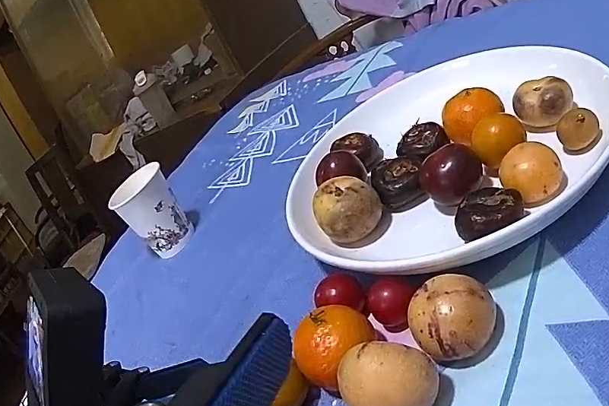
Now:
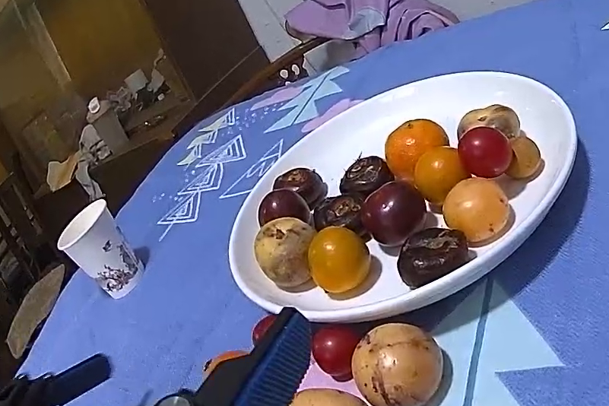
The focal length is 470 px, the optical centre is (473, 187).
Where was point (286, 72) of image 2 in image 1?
[335, 48]
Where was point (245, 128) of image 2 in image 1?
[298, 99]
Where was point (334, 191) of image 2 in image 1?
[390, 155]
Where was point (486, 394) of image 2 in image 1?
[536, 345]
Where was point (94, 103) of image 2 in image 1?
[141, 76]
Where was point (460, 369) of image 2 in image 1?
[511, 321]
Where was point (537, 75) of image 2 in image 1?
[589, 50]
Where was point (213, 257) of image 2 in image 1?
[266, 217]
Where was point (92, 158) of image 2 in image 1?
[137, 130]
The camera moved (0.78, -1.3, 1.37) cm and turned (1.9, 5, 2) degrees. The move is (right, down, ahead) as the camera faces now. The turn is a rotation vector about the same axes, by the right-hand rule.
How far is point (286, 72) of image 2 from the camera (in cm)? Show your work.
Same point in image 1: (335, 48)
Lens distortion: too large to triangulate
Estimated depth ≈ 120.0 cm
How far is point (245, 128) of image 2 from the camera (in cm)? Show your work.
Same point in image 1: (298, 99)
Lens distortion: too large to triangulate
Estimated depth ≈ 58.7 cm
